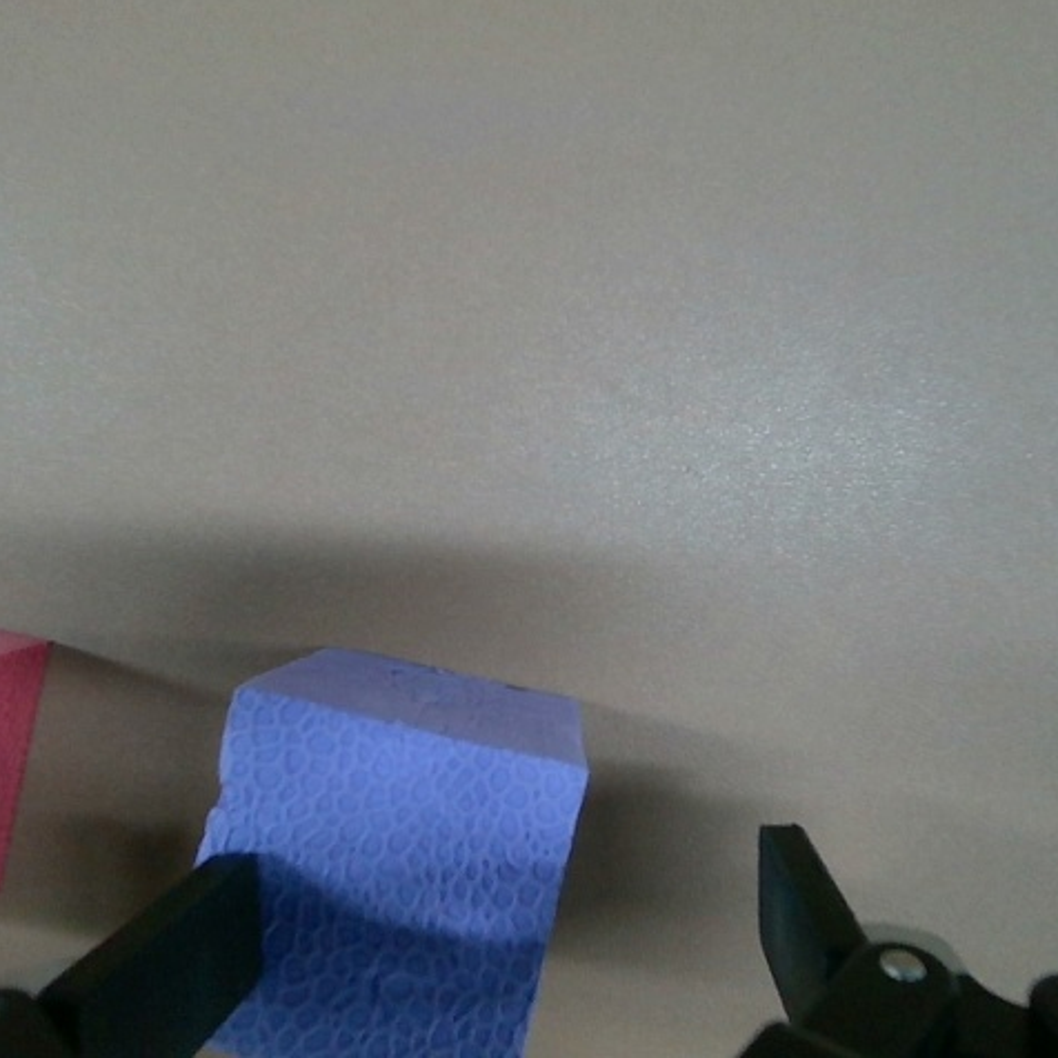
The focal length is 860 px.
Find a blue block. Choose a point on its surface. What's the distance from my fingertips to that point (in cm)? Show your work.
Where the fingertips would meet: at (508, 841), depth ≈ 16.4 cm
Blue block: at (405, 796), depth ≈ 14.1 cm
Forward = object depth - fingertip depth = 14.1 - 16.4 = -2.3 cm
Right of the fingertips ≈ -1.5 cm
Down from the fingertips ≈ -1.6 cm
Distance = √(forward² + right² + down²) = √((-2.3)² + (-1.5)² + (-1.6)²) = 3.2 cm
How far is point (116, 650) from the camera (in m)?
0.19
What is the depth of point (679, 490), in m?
0.19
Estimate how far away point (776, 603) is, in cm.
19.5
